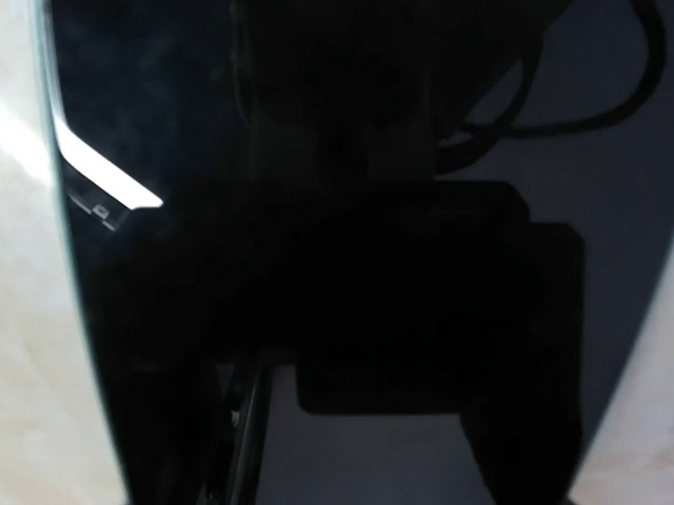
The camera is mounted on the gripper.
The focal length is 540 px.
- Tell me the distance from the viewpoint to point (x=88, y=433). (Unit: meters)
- Measured from the camera, point (x=88, y=433) is 0.081 m away.
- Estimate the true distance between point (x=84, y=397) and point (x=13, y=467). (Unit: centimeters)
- The segment joining point (x=84, y=397) and point (x=13, y=467) has a length of 2.8 cm.
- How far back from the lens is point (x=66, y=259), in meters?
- Measured from the camera, point (x=66, y=259) is 0.066 m away.
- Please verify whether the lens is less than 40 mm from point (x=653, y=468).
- no
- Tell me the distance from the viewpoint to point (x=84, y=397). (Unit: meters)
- Point (x=84, y=397) has a depth from the camera of 0.078 m.
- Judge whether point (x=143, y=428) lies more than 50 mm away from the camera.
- yes
